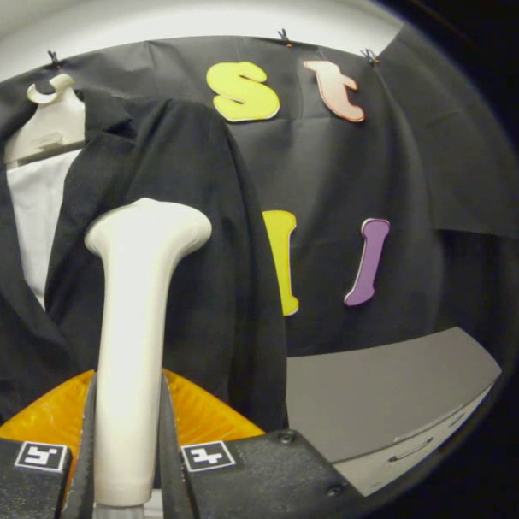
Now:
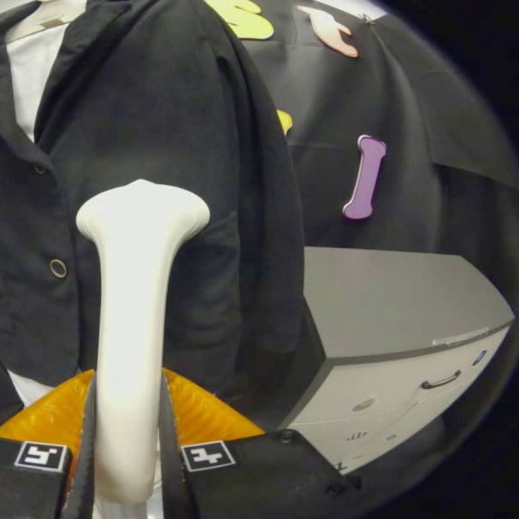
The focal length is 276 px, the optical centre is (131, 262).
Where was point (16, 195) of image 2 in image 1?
[32, 355]
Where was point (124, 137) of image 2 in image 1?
hidden
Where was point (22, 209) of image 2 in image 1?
[39, 368]
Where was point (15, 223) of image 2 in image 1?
[33, 376]
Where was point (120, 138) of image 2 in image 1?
hidden
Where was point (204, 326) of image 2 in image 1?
hidden
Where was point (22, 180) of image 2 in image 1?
[37, 345]
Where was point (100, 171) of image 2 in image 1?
hidden
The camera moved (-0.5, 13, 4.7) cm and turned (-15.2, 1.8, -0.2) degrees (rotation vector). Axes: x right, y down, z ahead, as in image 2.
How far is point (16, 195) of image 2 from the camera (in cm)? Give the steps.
Match in image 1: (32, 355)
Lens distortion: too large to triangulate
Depth ≈ 27.4 cm
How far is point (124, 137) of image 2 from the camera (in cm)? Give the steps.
Match in image 1: hidden, so can't triangulate
Depth ≈ 23.0 cm
